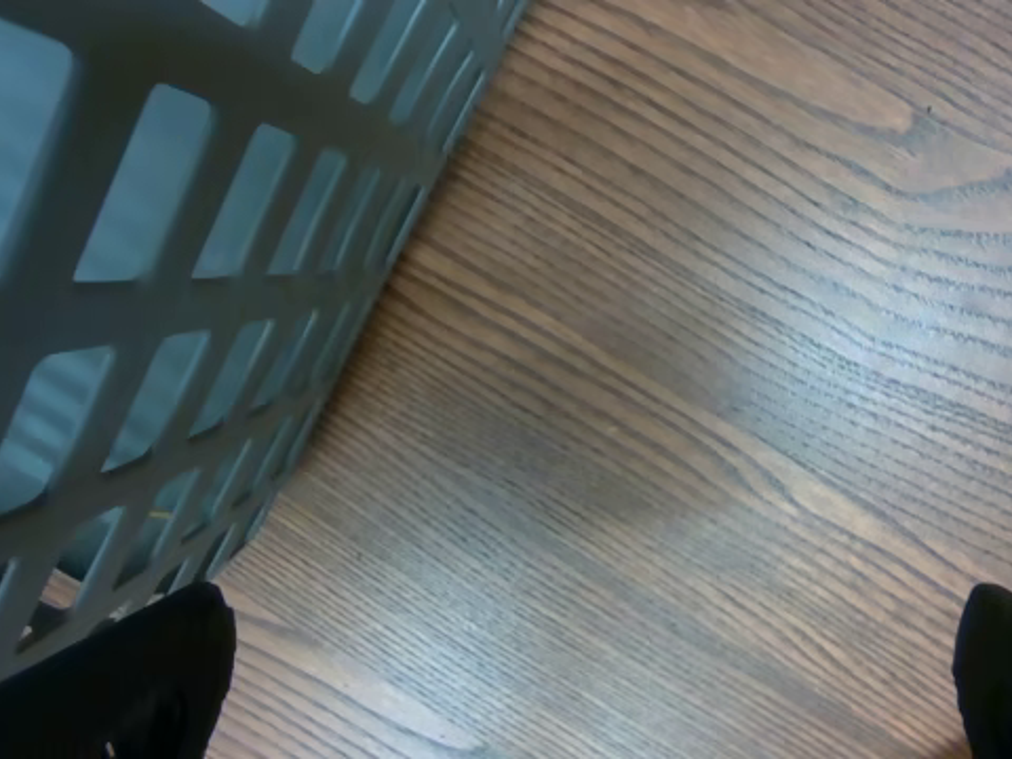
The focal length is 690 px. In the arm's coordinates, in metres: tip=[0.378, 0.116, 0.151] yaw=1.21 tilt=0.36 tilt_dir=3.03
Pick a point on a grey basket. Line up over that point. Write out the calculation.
Grey basket: pixel (171, 380)
Where the gripper would land: (623, 427)
Offset right in the picture: about -0.076 m
Offset up in the picture: about 0.030 m
Picture right, in the arm's axes = (cos(yaw), sin(yaw)) = (cos(1.21), sin(1.21)) = (0.353, 0.936)
Picture up, in the arm's axes = (-sin(yaw), cos(yaw)) = (-0.936, 0.353)
Move = offset right * picture right + offset up * picture up = -0.076 * (0.353, 0.936) + 0.030 * (-0.936, 0.353) = (-0.055, -0.061) m
New position = tip + move = (0.378, 0.116) + (-0.055, -0.061) = (0.323, 0.055) m
Length of the move = sqrt((-0.055)^2 + (-0.061)^2) = 0.082 m
Lined up already (within 0.02 m)? 0.082 >= 0.02, so no
